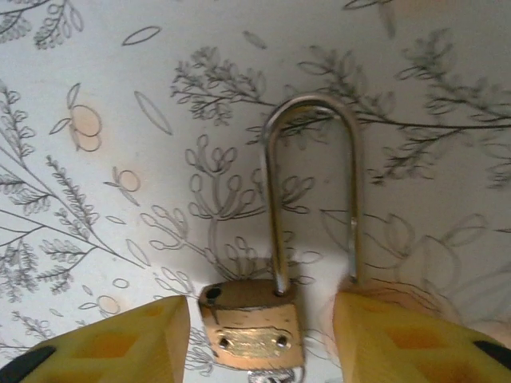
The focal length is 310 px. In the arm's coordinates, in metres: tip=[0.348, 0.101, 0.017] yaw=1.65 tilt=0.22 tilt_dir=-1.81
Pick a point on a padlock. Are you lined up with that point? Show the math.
Padlock: pixel (251, 318)
Where the gripper would land: (261, 309)
Offset right in the image ≈ -0.002 m
Offset up in the image ≈ 0.001 m
Image right, in the arm's axes = (cos(yaw), sin(yaw)) = (cos(1.65), sin(1.65)) = (-0.079, 0.997)
Image up, in the arm's axes = (-sin(yaw), cos(yaw)) = (-0.997, -0.079)
Move = offset right * image right + offset up * image up = -0.002 * (-0.079, 0.997) + 0.001 * (-0.997, -0.079) = (-0.001, -0.002) m
Target = tip + move = (0.348, 0.101) + (-0.001, -0.002) = (0.347, 0.099) m
Length of the move = sqrt((-0.001)^2 + (-0.002)^2) = 0.002 m
Lined up (within 0.02 m)? 0.002 < 0.02, so yes
